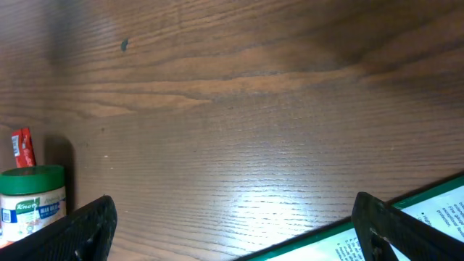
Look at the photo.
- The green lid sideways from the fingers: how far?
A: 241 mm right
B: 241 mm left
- B: 241 mm left
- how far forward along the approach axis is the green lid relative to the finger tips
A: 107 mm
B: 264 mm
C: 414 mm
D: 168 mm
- D: 168 mm
